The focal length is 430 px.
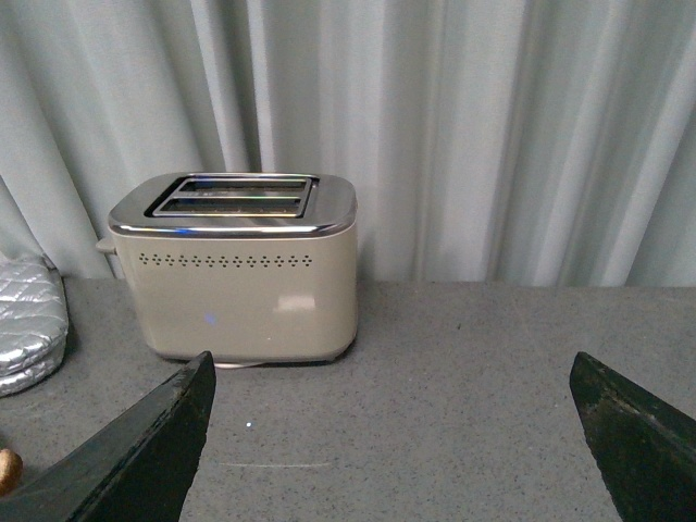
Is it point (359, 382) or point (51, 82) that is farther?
point (51, 82)

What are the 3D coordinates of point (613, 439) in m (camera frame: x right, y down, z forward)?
(0.052, 0.034, 0.084)

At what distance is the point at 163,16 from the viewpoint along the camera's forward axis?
499 mm

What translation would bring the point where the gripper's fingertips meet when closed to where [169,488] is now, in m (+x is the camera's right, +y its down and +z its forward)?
(-0.041, 0.018, -0.021)

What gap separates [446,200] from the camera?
0.62 metres

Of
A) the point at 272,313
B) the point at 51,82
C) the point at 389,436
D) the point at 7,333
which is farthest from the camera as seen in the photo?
the point at 51,82

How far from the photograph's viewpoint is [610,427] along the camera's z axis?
0.279 ft

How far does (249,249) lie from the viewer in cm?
40.6

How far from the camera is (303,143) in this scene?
59.0 cm

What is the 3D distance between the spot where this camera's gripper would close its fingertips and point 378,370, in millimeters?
401

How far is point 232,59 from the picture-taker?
52.6 cm

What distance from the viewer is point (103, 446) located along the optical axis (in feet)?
0.22

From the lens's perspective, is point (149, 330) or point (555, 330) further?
point (555, 330)

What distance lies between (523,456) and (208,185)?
16.99 inches

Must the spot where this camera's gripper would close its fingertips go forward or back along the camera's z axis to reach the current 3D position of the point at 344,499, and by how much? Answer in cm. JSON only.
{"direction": "forward", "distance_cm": 25.7}

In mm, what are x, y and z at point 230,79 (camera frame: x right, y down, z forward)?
(-145, -228, 526)

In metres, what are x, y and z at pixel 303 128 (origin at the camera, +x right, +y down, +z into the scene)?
(-0.060, -0.185, 0.581)

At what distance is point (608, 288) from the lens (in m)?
0.63

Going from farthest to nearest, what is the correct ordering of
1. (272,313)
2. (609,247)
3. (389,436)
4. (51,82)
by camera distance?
1. (609,247)
2. (51,82)
3. (272,313)
4. (389,436)

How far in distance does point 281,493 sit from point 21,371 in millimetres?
315

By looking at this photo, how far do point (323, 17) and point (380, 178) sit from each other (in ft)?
0.67

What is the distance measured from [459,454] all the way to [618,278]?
0.42 m

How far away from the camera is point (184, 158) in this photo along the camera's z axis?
22.29 inches

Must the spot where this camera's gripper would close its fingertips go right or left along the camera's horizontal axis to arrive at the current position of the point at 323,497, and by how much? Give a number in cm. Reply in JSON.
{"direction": "left", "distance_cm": 2.9}

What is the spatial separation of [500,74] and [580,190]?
0.641 feet

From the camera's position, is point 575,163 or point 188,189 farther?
point 575,163

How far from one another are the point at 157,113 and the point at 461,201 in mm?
412
